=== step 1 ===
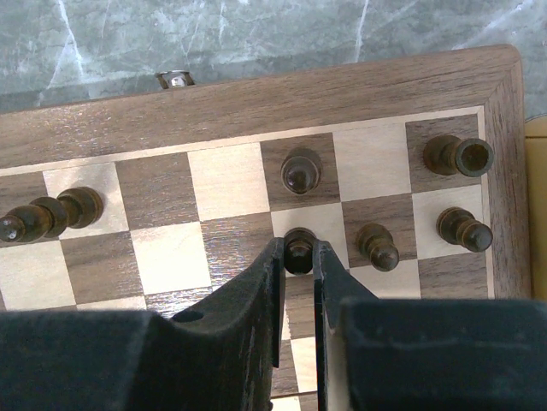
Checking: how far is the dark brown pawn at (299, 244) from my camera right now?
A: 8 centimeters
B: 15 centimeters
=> B
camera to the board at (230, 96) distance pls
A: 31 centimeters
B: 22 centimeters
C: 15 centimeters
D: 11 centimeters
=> C
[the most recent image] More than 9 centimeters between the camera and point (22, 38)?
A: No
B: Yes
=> B
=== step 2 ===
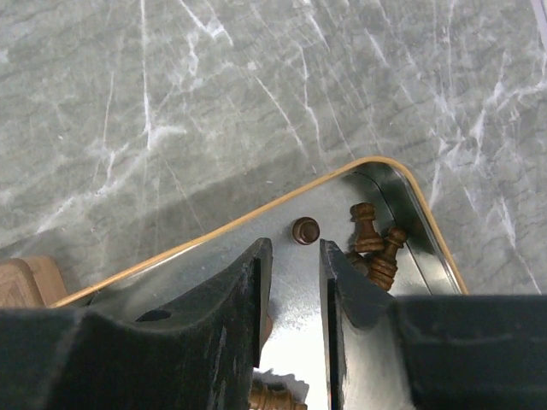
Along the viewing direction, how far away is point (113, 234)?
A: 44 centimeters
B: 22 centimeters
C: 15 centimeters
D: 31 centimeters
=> B
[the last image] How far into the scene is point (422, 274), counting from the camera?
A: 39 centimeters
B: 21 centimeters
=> B
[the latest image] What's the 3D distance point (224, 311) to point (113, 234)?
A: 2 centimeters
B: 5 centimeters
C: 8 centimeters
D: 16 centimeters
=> D
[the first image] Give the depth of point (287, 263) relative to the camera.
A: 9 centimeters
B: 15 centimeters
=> B
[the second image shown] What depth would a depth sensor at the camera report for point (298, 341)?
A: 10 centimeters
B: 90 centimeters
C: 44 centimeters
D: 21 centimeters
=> D
